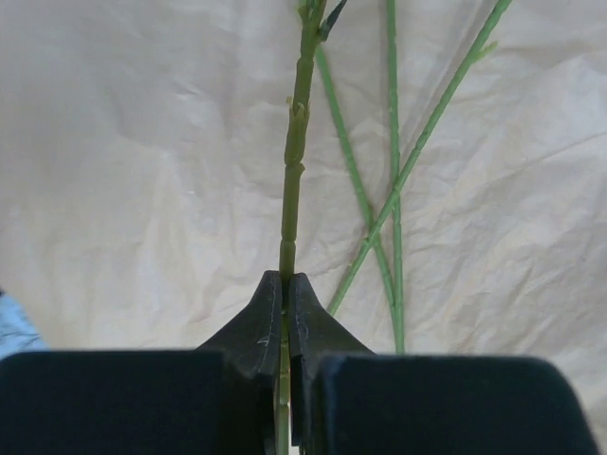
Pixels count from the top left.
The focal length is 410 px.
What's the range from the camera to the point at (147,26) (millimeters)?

That's 254 millimeters.

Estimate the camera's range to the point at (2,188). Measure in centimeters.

30 centimeters from the camera.

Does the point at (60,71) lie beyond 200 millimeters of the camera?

yes

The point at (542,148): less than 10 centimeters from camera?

no

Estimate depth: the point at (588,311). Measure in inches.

I'd say 9 inches.

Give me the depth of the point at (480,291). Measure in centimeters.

The depth is 26 centimeters.

